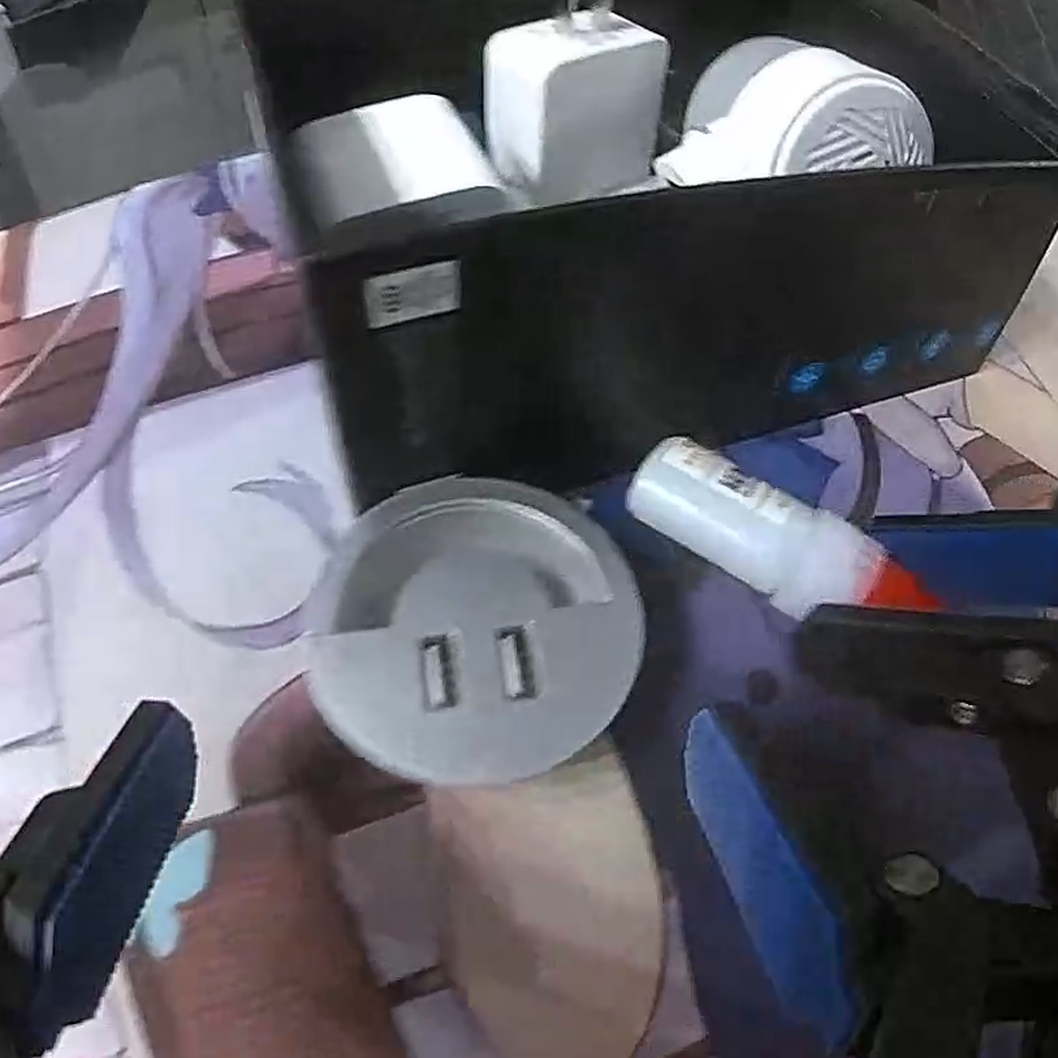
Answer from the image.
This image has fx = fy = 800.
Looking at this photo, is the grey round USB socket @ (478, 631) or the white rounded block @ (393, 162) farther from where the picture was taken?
That's the white rounded block.
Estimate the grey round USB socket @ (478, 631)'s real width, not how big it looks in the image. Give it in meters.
0.058 m, roughly.
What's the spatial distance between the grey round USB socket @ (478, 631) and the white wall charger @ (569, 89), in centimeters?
The distance is about 13.2 cm.
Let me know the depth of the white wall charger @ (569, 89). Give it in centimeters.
Roughly 17.6 cm from the viewpoint.
